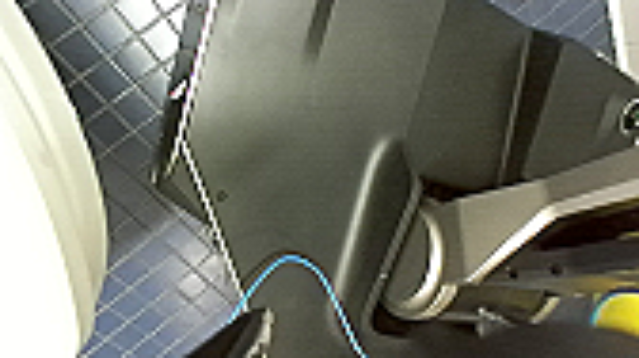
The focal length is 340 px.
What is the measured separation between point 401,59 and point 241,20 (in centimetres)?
16.7

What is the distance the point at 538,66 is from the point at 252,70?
38.8cm

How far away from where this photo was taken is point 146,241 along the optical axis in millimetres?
609

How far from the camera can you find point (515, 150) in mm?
457

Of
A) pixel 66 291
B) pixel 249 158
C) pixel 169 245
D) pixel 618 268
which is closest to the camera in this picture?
pixel 66 291

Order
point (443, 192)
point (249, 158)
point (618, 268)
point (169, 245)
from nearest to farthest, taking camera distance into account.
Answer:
point (618, 268)
point (249, 158)
point (443, 192)
point (169, 245)

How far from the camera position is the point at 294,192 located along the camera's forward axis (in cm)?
33.8

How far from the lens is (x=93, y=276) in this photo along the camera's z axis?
19.9cm

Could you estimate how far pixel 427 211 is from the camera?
1.113ft

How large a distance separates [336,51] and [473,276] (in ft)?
0.79

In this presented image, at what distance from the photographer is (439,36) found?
0.41 meters

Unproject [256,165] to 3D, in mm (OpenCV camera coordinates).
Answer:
(-55, -21, 322)

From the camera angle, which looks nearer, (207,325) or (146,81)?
(146,81)

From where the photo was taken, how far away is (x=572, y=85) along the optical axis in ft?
1.47

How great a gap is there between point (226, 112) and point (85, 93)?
1.149ft

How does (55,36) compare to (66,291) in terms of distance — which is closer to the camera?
(66,291)

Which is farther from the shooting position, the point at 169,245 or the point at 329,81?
the point at 169,245

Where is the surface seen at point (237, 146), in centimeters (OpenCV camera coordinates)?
(-7.1, -3.8, 31.3)

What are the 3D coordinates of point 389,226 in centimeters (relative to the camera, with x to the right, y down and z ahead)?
(7.7, 3.9, 35.0)

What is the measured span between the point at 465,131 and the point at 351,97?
18.6cm

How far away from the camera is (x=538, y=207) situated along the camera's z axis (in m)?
0.26

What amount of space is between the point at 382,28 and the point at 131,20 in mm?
388

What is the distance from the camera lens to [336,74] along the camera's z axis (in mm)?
335
